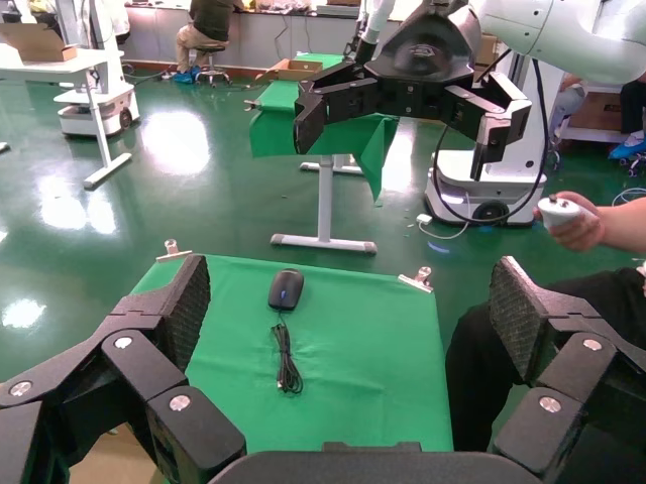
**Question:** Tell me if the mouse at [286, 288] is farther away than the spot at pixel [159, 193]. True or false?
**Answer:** False

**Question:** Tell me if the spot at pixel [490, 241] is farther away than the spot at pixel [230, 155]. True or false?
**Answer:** False

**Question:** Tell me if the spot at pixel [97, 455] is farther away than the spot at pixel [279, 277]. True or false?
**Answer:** False

